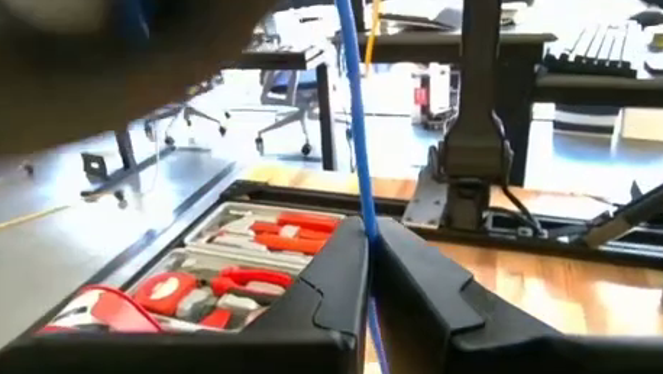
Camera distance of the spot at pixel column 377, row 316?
about 0.096 m
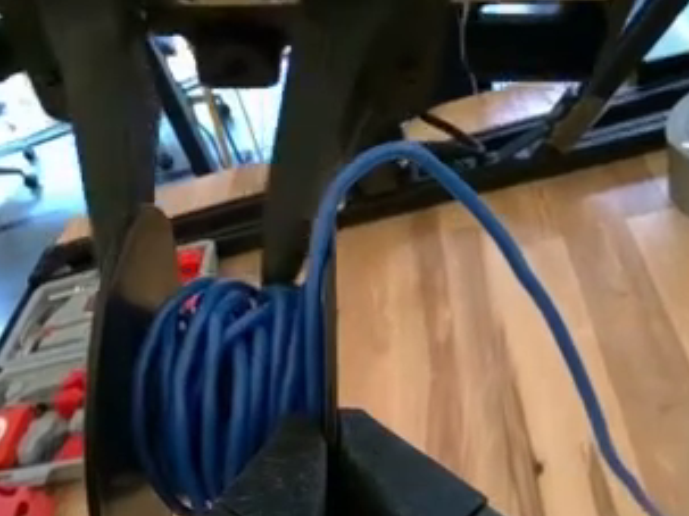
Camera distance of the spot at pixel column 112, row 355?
about 0.122 m
